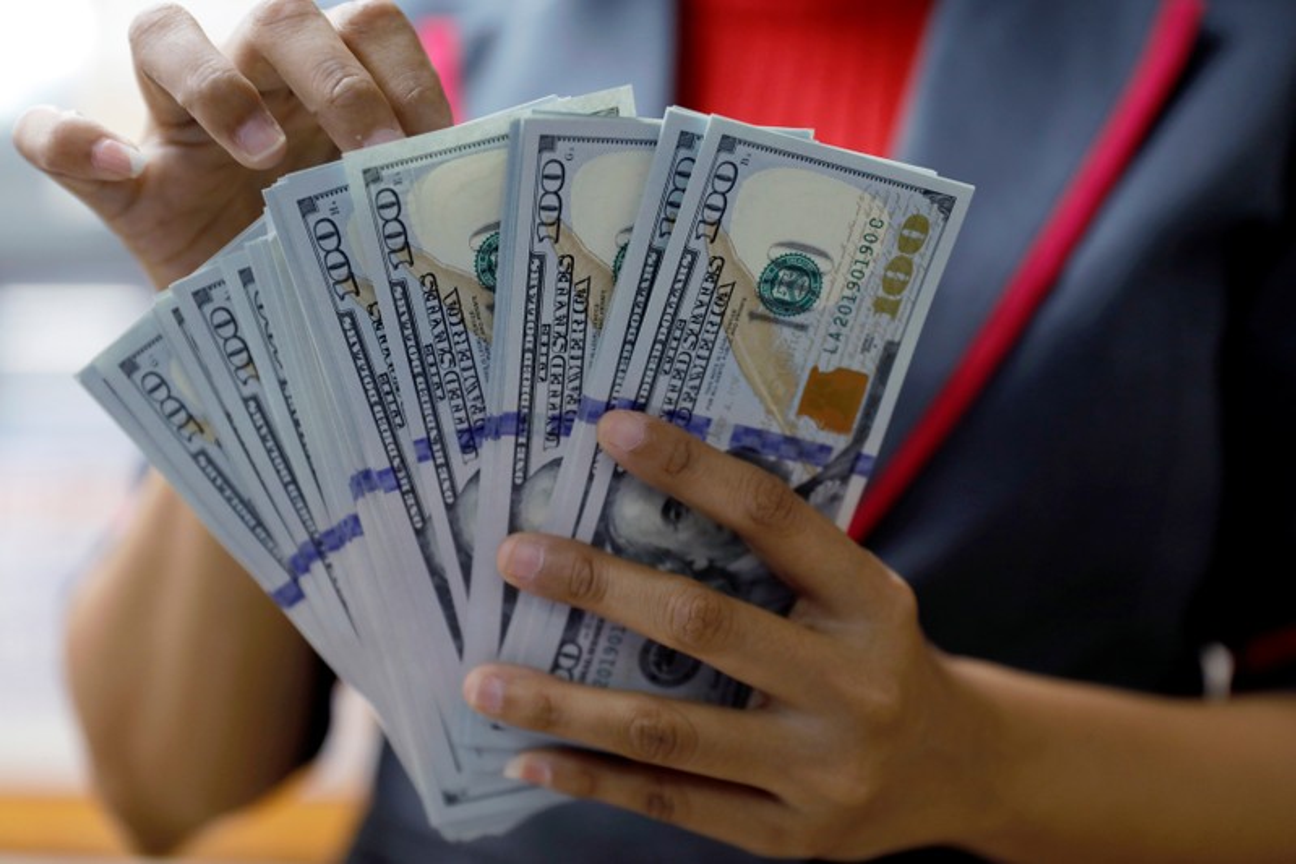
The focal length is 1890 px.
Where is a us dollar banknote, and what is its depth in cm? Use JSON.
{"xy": [761, 367], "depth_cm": 46.3}
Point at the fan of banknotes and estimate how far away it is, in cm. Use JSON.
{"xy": [508, 380], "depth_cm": 45.3}
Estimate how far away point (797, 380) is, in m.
0.466
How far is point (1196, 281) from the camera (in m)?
0.556
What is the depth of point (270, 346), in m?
0.456
